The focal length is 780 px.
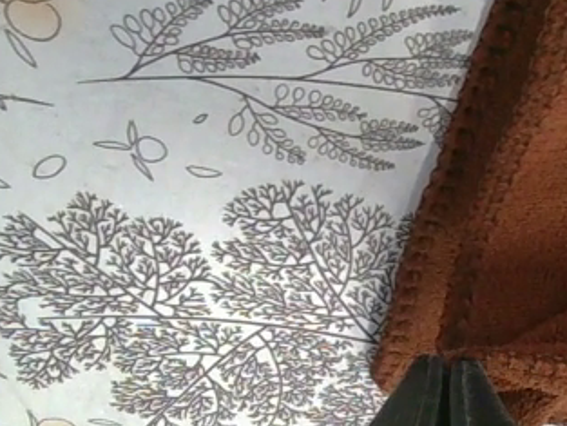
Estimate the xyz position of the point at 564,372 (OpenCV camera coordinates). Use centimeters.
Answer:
(6.0, 3.4, 15.7)

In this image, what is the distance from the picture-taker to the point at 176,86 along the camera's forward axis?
156mm

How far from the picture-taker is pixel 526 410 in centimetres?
17.2

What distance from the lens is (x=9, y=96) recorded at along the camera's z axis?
0.522ft

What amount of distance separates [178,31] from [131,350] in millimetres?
81

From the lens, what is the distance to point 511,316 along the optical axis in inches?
6.72

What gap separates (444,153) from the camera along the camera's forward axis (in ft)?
0.52

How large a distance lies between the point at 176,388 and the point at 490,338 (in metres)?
0.08

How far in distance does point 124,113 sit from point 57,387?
78mm

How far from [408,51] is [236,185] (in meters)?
0.04

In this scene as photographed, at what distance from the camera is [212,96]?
15.7 cm

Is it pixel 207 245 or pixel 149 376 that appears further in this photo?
pixel 149 376

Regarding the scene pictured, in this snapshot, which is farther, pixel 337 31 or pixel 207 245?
pixel 207 245

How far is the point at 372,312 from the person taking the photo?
18.6cm

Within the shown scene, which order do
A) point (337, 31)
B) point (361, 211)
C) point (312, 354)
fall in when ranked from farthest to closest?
point (312, 354) → point (361, 211) → point (337, 31)

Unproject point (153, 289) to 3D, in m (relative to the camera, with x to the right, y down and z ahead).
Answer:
(-0.028, 0.017, 0.183)

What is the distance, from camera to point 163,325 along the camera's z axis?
0.621 ft

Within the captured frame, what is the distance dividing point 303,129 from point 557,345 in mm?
73

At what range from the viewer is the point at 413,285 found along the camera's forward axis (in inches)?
6.88

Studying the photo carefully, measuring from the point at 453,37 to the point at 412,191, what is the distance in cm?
3.5

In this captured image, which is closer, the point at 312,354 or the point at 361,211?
the point at 361,211

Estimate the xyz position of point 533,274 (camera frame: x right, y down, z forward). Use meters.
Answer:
(0.055, 0.013, 0.166)

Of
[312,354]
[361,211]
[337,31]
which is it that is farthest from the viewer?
[312,354]
